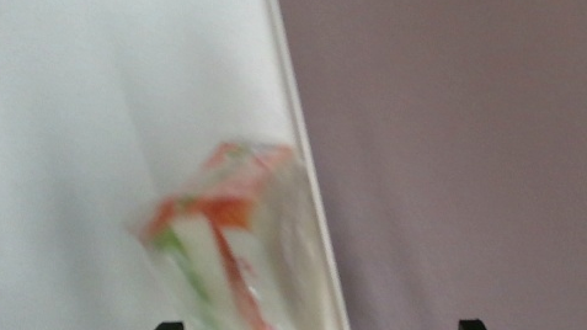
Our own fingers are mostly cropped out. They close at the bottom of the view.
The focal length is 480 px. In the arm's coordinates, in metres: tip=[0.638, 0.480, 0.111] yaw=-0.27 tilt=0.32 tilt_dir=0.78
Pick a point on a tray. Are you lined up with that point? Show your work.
Tray: pixel (122, 48)
Spot straight below the gripper: (309, 291)
Gap right in the picture ≈ -0.107 m
Gap up in the picture ≈ 0.139 m
Picture right, in the arm's axes = (cos(yaw), sin(yaw)) = (cos(-0.27), sin(-0.27)) = (0.964, -0.267)
Picture up, in the arm's axes = (-sin(yaw), cos(yaw)) = (0.267, 0.964)
Move = gap right × picture right + gap up × picture up = -0.107 × (0.964, -0.267) + 0.139 × (0.267, 0.964) = (-0.066, 0.163) m
New position = tip + move = (0.638, 0.480) + (-0.066, 0.163) = (0.572, 0.643) m
Length of the move = √((-0.066)² + 0.163²) = 0.176 m
Lined up (within 0.02 m)? 0.176 ≥ 0.02, so no
